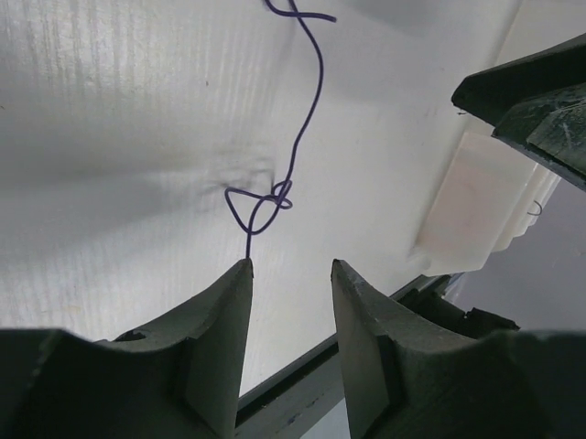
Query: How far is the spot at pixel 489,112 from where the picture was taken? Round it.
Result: about 16 centimeters
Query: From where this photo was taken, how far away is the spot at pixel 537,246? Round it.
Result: about 74 centimeters
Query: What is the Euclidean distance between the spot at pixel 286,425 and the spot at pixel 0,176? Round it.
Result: about 38 centimeters
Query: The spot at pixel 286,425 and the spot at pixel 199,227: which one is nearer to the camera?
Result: the spot at pixel 199,227
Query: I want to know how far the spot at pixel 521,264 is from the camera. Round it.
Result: about 77 centimeters
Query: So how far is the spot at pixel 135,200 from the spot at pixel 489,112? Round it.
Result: about 16 centimeters
